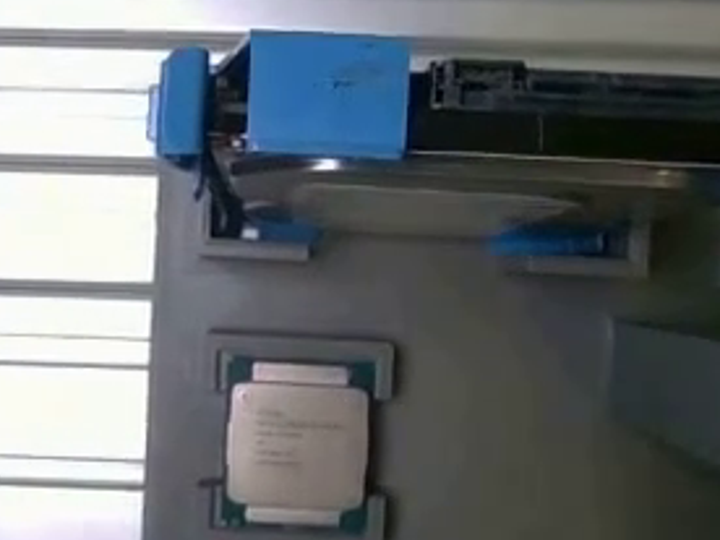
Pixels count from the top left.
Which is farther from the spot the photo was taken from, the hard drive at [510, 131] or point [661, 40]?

point [661, 40]

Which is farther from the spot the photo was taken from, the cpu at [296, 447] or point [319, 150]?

cpu at [296, 447]

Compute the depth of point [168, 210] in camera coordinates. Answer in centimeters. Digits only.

32

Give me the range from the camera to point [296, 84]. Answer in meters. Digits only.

0.17

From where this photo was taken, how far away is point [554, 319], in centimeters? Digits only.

33

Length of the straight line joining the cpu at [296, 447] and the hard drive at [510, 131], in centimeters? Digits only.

16

